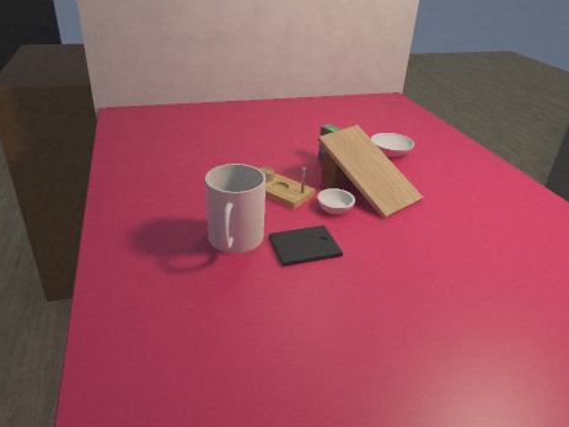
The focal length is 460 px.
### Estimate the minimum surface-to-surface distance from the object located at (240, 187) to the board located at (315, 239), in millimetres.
8

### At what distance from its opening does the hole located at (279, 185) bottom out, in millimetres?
7

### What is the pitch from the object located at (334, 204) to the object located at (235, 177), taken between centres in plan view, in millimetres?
204

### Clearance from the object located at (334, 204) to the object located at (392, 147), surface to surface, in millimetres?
217

